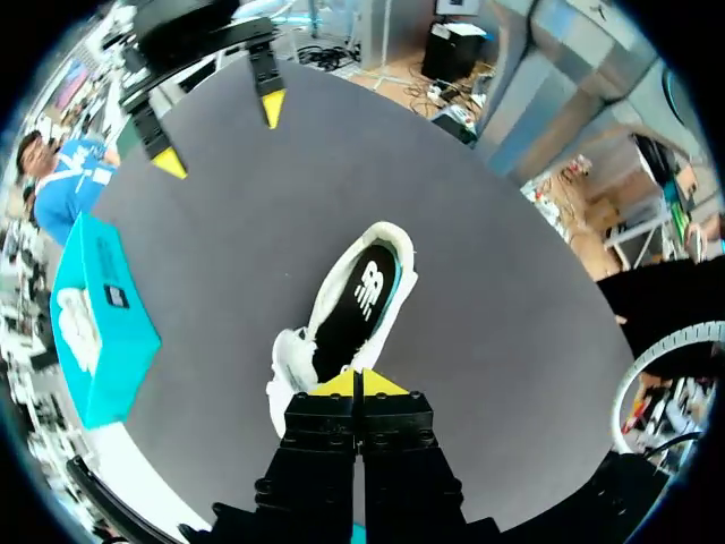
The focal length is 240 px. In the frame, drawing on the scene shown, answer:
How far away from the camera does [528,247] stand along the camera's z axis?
33.0cm

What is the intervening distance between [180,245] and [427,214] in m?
0.430

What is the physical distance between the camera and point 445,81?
1344 mm

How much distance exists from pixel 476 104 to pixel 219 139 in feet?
6.112

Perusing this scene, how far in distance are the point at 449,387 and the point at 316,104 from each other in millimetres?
564

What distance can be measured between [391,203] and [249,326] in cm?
27.7

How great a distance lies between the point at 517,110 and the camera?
0.412 meters

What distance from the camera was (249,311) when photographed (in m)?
0.319

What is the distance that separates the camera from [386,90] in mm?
1363

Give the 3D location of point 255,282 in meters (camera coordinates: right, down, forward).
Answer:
(-0.153, 0.007, 0.327)

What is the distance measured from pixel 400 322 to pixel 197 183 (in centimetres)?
45.5

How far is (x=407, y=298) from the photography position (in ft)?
1.045

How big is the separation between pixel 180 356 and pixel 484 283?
502 millimetres

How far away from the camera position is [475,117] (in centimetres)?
130.8

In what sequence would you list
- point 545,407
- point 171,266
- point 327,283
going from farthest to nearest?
1. point 171,266
2. point 545,407
3. point 327,283

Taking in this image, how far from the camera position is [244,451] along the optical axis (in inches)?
10.81

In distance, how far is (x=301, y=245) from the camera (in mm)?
337

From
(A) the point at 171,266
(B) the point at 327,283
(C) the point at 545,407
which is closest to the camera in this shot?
(B) the point at 327,283

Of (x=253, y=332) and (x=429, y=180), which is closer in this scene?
(x=253, y=332)

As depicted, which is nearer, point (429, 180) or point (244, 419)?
point (244, 419)

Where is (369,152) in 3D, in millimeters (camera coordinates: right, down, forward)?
(16, -212, 367)

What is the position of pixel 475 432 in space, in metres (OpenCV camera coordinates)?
(0.173, 0.233, 0.275)
